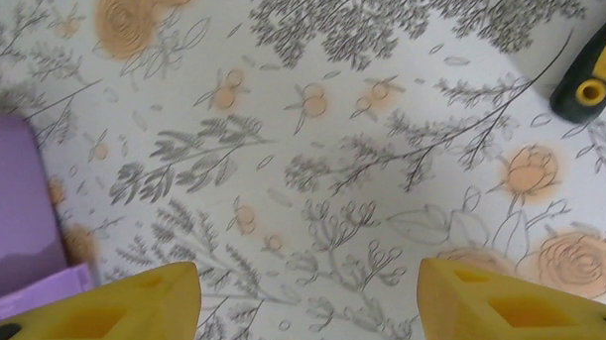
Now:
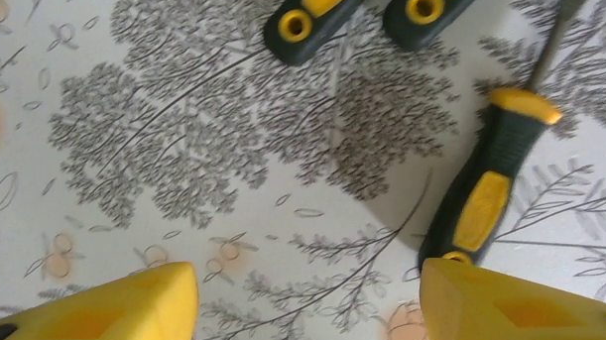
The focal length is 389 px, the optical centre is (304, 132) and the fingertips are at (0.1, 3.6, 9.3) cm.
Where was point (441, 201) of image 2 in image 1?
[576, 57]
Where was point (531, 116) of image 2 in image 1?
out of view
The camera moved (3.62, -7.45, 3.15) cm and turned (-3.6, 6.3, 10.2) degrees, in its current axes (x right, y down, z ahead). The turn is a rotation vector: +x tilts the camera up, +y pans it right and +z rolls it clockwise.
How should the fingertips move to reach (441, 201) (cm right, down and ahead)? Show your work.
Same point in image 1: (576, 57)
Lens distortion: small
Corrected for the turn = (576, 57) rotated by (3.6, -6.3, -10.2) degrees = (502, -4)
Shift in y = -4 - 201 = -205 px
Pixels from centre = -4 - 132 = -136 px
Depth = (focal length * move down - pixels from centre * move ahead) / shift = (389 * (-7.45) - (-136) * 3.15) / (-205) = (-2898.05 - (-428.4)) / (-205) = -2469.65 / (-205) = 12.0 cm
Right of the camera = (x - centre x) * depth / focal length = (441 - 304) * 12.0 / 389 = 4.2 cm
Down from the camera = (y - centre y) * depth / focal length = (201 - 132) * 12.0 / 389 = 2.1 cm
From the fingertips = (right, down, depth) - fingertips = (4.2, 2.1, 12.0) - (0.1, 3.6, 9.3) = (4.1, -1.5, 2.7) cm
Between the fingers? no
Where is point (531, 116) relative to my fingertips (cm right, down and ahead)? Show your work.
Same point in image 1: out of view, so can't triangulate
Estimated depth ≈ 9.8 cm
Right of the camera = (x - centre x) * depth / focal length = (531 - 304) * 9.8 / 389 = 5.7 cm
Down from the camera = (y - centre y) * depth / focal length = (116 - 132) * 9.8 / 389 = -0.4 cm
From the fingertips = (right, down, depth) - fingertips = (5.7, -0.4, 9.8) - (0.1, 3.6, 9.3) = (5.6, -4.0, 0.5) cm
Between the fingers? no
